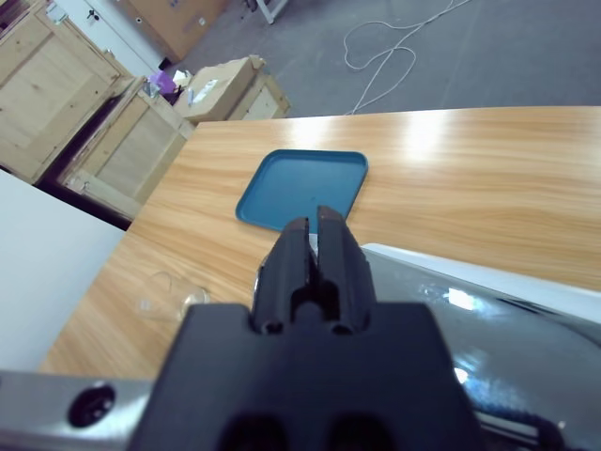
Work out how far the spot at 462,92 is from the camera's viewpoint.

I'd say 137.1 cm.

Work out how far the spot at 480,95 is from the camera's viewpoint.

I'd say 131.7 cm.

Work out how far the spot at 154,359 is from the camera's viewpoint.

I'd say 47.2 cm.

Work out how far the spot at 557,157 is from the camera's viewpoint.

I'd say 32.4 cm.

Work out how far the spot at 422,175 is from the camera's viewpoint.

I'd say 39.6 cm.

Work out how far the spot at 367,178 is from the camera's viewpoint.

I'd say 43.8 cm.

